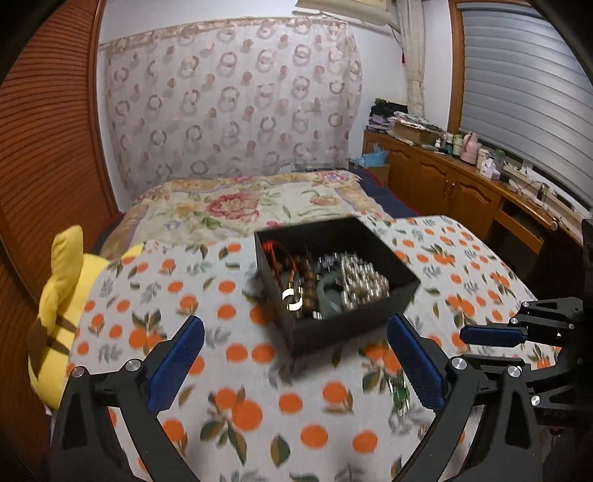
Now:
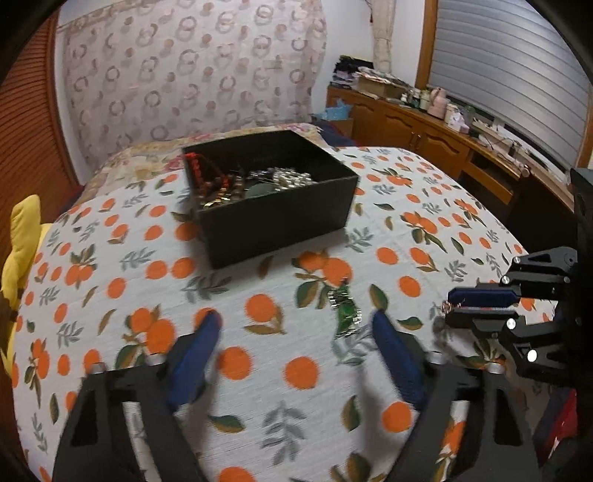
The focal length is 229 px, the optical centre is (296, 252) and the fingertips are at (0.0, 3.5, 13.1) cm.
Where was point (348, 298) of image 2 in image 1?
[402, 384]
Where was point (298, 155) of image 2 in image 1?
[359, 239]
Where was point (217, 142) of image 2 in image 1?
[288, 228]
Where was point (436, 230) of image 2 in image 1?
[473, 311]
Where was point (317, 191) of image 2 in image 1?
[388, 301]
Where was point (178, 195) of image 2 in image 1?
[245, 272]
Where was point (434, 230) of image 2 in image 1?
[472, 311]
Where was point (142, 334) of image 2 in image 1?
[227, 411]
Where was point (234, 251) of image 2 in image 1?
[313, 347]
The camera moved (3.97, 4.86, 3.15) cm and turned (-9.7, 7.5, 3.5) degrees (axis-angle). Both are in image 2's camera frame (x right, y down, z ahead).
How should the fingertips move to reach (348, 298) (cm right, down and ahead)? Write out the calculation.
Match in image 1: (402, 384)
Lens distortion: too large to triangulate
Depth by eye ≈ 16.0 cm
Right of the camera = (x − centre x) × depth / focal length = (348 − 296) × 16.0 / 229 = 3.6 cm
Down from the camera = (y − centre y) × depth / focal length = (298 − 252) × 16.0 / 229 = 3.2 cm
From the fingertips = (right, down, depth) − fingertips = (3.6, 3.2, 16.0) − (0.0, 3.5, 13.1) = (3.6, -0.3, 2.9) cm
Is that point where the fingertips would close? no
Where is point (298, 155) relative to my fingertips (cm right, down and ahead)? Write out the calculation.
Match in image 1: (359, 239)
Lens distortion: too large to triangulate
Depth by eye ≈ 24.1 cm
Right of the camera ≈ 0.2 cm
Down from the camera ≈ -11.0 cm
From the fingertips = (right, down, depth) − fingertips = (0.2, -11.0, 24.1) − (0.0, 3.5, 13.1) = (0.2, -14.5, 11.0) cm
Is that point where the fingertips would close? no
